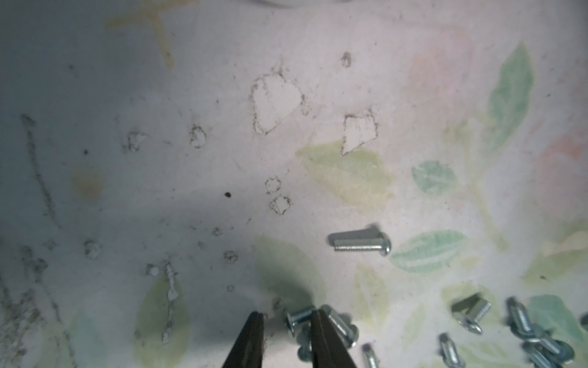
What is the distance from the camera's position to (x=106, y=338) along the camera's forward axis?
9.6cm

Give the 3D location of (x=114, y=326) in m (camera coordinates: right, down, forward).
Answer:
(-0.080, 0.056, 0.095)

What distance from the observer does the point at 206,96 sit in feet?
0.251

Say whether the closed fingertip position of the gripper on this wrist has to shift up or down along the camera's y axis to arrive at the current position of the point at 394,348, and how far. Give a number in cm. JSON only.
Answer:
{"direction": "down", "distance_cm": 2.5}

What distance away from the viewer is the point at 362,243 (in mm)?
90

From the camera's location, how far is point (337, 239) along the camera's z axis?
92 mm

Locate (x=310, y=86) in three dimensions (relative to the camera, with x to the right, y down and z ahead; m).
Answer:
(0.008, -0.039, 0.078)

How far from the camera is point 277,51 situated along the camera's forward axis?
0.075 metres

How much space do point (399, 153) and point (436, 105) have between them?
22 mm

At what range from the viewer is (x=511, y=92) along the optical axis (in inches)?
3.30

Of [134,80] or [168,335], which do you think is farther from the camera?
[168,335]

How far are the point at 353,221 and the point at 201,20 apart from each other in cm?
9.2

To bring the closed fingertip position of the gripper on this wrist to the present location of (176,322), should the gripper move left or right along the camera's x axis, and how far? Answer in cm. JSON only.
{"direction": "left", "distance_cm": 5.3}

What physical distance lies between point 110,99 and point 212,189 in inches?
1.82

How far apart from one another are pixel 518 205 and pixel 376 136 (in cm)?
7.6

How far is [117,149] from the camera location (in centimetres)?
7.9

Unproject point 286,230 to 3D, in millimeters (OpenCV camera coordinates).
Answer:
(-1, 14, 90)

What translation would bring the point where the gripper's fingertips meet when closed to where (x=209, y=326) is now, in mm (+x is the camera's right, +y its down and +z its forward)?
(-38, 7, 3)

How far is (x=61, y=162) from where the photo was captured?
0.257 ft

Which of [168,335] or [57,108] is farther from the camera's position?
[168,335]

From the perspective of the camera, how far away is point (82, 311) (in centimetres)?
9.2

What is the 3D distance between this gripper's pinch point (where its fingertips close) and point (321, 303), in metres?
0.016

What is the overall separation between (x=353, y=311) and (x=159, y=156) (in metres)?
0.108
